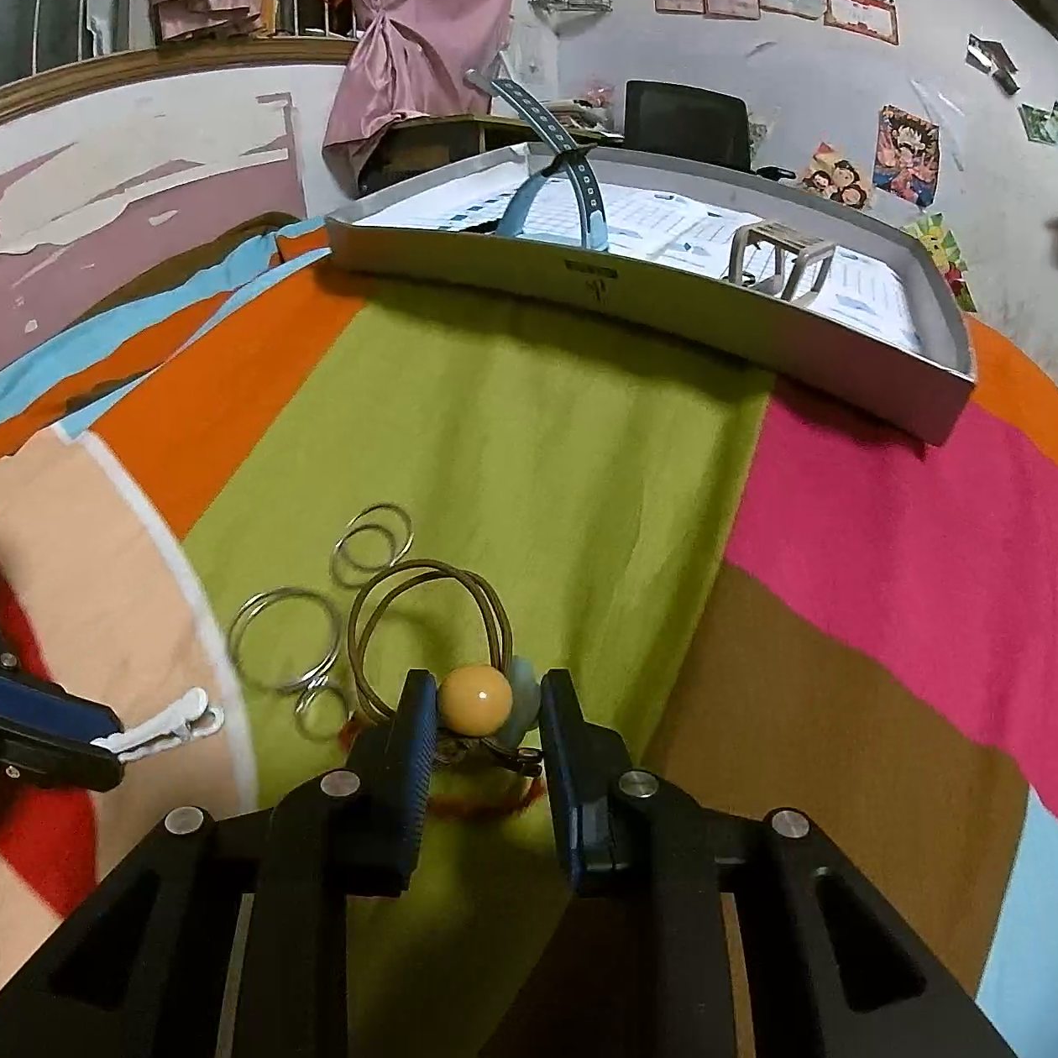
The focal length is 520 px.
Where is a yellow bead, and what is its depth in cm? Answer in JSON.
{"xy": [474, 693], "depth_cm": 11.1}
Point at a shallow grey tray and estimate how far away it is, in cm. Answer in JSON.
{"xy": [708, 322], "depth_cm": 17.2}
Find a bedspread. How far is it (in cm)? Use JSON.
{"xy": [861, 625], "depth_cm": 11.9}
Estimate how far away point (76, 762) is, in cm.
11.2
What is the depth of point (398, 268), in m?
0.245
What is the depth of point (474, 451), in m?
0.204
